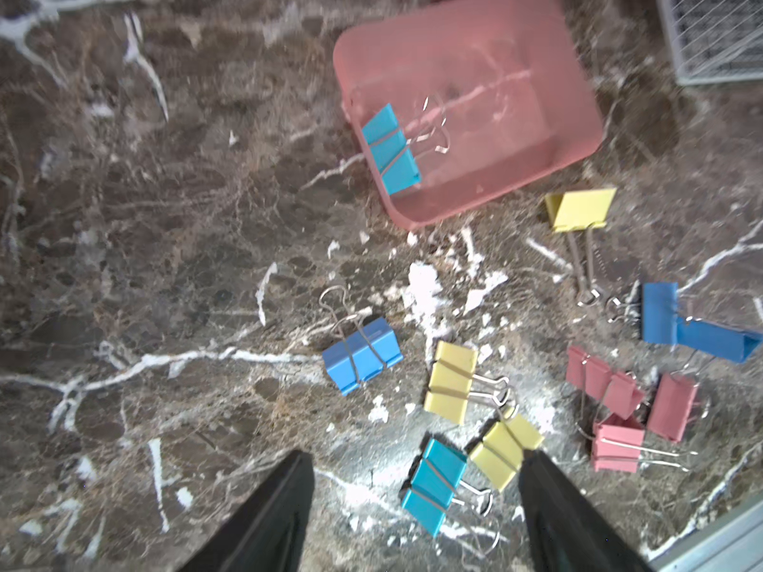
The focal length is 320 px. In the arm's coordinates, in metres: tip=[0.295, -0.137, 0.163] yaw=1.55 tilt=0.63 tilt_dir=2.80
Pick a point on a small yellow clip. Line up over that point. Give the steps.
Small yellow clip: pixel (577, 209)
Where the gripper would land: (373, 382)
Error right in the image: about 0.169 m
Error up in the image: about 0.131 m
Image right, in the arm's axes = (cos(yaw), sin(yaw)) = (cos(1.55), sin(1.55)) = (0.021, 1.000)
Image up, in the arm's axes = (-sin(yaw), cos(yaw)) = (-1.000, 0.021)
Move = error right * image right + error up * image up = 0.169 * (0.021, 1.000) + 0.131 * (-1.000, 0.021) = (-0.127, 0.172) m
Target = tip + move = (0.295, -0.137) + (-0.127, 0.172) = (0.168, 0.035) m
Distance to move = sqrt((-0.127)^2 + 0.172^2) = 0.214 m
Lined up already (within 0.02 m)? 0.214 >= 0.02, so no
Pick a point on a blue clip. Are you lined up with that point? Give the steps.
Blue clip: pixel (384, 134)
Where the gripper would land: (373, 382)
Error right in the image: about 0.003 m
Error up in the image: about 0.170 m
Image right, in the arm's axes = (cos(yaw), sin(yaw)) = (cos(1.55), sin(1.55)) = (0.021, 1.000)
Image up, in the arm's axes = (-sin(yaw), cos(yaw)) = (-1.000, 0.021)
Move = error right * image right + error up * image up = 0.003 * (0.021, 1.000) + 0.170 * (-1.000, 0.021) = (-0.170, 0.007) m
Target = tip + move = (0.295, -0.137) + (-0.170, 0.007) = (0.125, -0.130) m
Distance to move = sqrt((-0.170)^2 + 0.007^2) = 0.170 m
Lined up (within 0.02 m)? 0.170 >= 0.02, so no
